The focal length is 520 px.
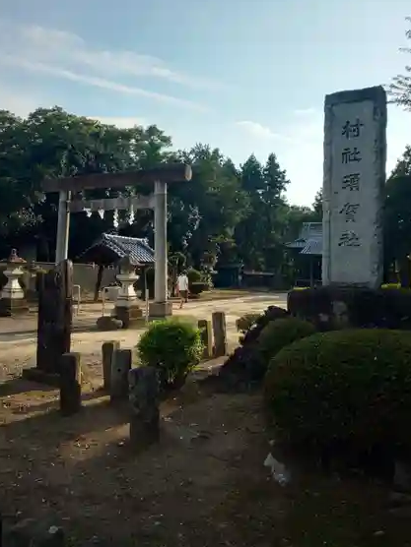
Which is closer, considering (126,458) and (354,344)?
(354,344)

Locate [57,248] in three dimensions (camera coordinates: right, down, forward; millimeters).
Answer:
(-5141, -877, 18010)

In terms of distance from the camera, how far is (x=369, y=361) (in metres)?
4.10

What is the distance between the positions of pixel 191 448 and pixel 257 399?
5.27ft

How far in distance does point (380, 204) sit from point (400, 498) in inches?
185

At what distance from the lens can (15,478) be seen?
15.0 ft

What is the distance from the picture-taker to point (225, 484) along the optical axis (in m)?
4.55

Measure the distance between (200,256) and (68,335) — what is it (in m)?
31.7

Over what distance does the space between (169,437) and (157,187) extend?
1174cm

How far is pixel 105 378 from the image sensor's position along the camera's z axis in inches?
291

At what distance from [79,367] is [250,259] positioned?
4256 cm

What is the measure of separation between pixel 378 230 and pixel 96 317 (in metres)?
11.8

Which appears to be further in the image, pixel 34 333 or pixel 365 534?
pixel 34 333

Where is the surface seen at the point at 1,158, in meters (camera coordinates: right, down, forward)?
(-11.55, -6.51, 29.15)

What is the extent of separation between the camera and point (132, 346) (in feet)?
36.7

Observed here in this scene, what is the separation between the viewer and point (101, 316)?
1661 cm

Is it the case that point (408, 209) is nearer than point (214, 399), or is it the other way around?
point (214, 399)

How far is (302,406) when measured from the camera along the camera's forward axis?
13.7 ft

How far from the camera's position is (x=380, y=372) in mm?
4020

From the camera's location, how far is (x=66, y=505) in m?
4.13

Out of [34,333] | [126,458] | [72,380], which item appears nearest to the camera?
[126,458]

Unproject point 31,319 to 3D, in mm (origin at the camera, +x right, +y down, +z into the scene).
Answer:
(-5621, 1473, 16738)

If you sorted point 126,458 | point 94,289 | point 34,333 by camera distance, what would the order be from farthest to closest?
point 94,289 > point 34,333 > point 126,458
